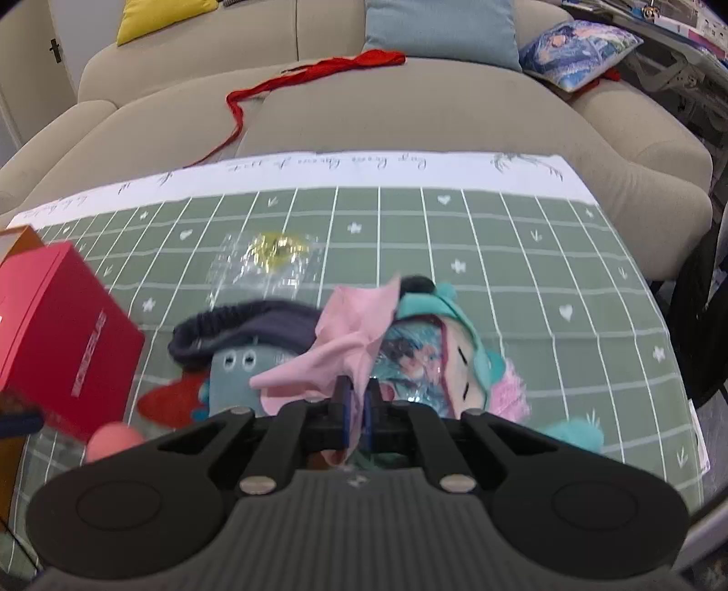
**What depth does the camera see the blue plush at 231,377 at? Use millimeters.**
187 mm

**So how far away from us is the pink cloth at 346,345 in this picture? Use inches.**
5.3 in

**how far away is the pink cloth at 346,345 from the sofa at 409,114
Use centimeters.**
48.3 cm

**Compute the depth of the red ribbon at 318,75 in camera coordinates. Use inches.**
23.0 in

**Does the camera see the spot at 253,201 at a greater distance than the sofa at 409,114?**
No

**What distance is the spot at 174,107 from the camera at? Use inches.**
24.7 in

